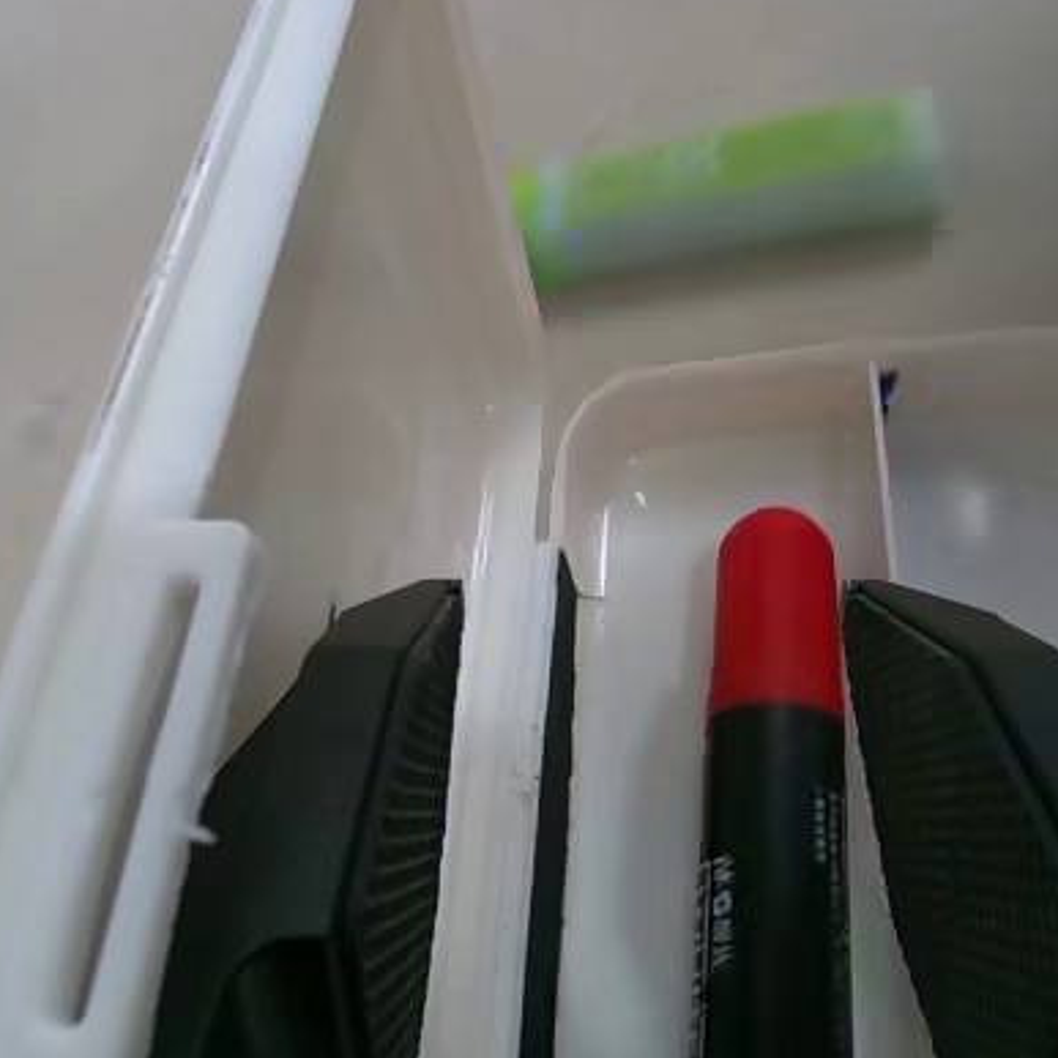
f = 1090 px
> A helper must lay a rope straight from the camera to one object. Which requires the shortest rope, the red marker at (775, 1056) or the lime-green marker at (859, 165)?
the red marker
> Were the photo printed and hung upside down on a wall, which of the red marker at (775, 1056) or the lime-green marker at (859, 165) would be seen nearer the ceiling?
the red marker
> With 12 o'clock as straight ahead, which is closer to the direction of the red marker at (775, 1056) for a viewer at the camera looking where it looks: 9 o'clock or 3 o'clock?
3 o'clock
